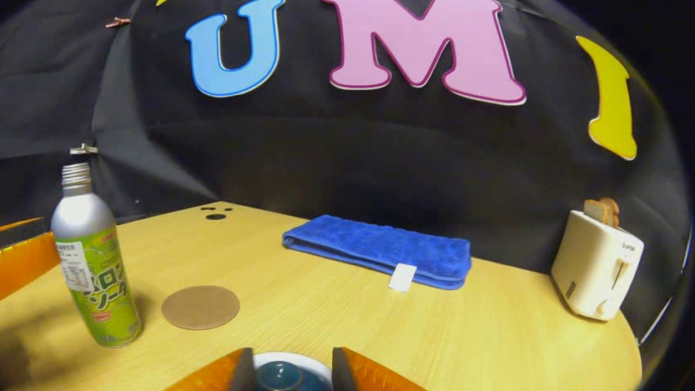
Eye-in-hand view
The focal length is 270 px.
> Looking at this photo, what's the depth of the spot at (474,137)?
Around 469 mm
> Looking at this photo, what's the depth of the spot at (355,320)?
Around 293 mm
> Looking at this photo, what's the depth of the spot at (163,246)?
Around 441 mm
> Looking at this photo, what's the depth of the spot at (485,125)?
Around 450 mm
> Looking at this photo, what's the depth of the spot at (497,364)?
Around 206 mm
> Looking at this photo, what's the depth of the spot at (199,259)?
Around 409 mm
